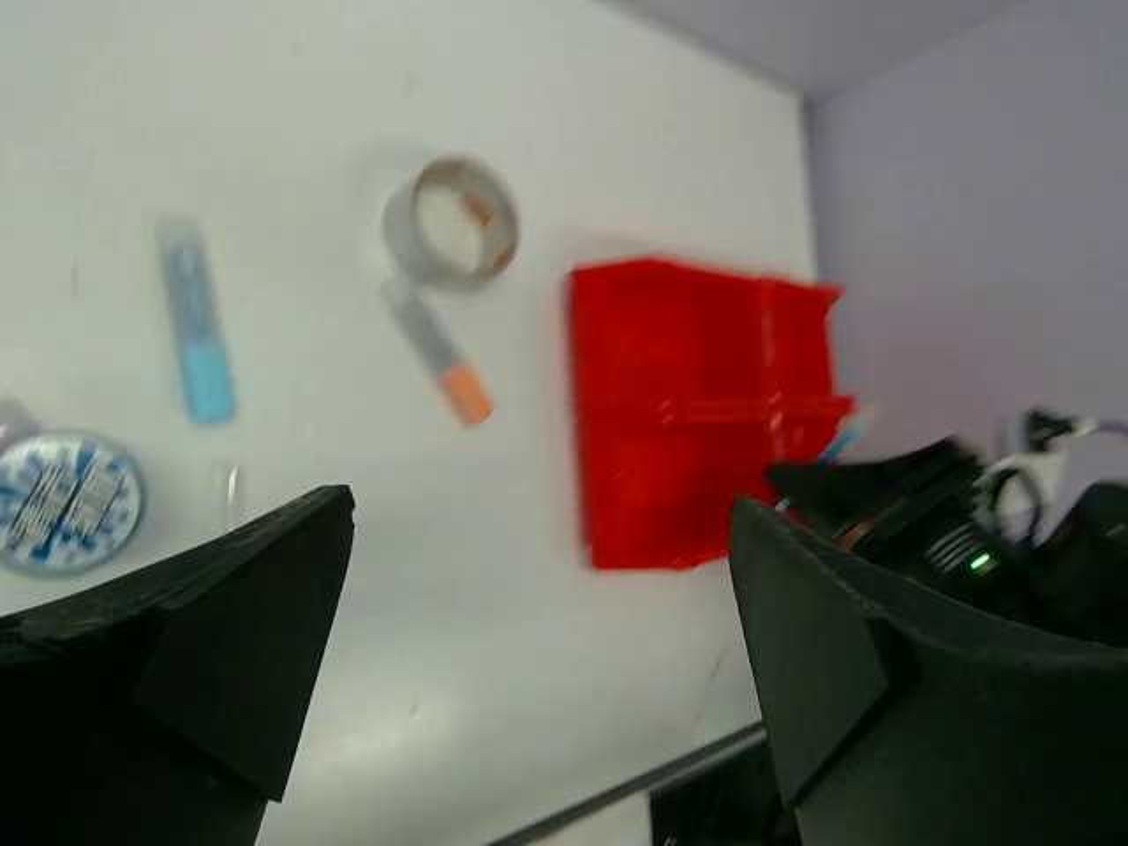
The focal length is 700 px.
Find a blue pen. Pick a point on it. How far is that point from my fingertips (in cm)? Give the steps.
Where the fingertips would meet: at (535, 507), depth ≈ 14.9 cm
Blue pen: at (205, 369), depth ≈ 38.4 cm
Ahead = object depth - fingertip depth = 38.4 - 14.9 = 23.5 cm
Right of the fingertips ≈ -19.4 cm
Down from the fingertips ≈ -5.0 cm
Total distance = √(ahead² + right² + down²) = √(23.5² + (-19.4)² + (-5.0)²) = 30.9 cm
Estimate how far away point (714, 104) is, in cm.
71.8
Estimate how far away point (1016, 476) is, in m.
0.397
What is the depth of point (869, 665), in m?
0.081
